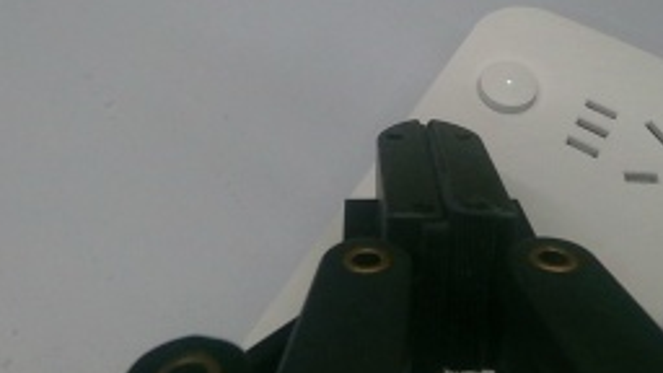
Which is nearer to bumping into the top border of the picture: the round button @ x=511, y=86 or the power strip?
The round button
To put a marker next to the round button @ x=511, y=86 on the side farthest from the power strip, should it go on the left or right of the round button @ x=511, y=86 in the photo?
Left
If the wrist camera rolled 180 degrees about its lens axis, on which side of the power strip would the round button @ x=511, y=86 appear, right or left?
Right
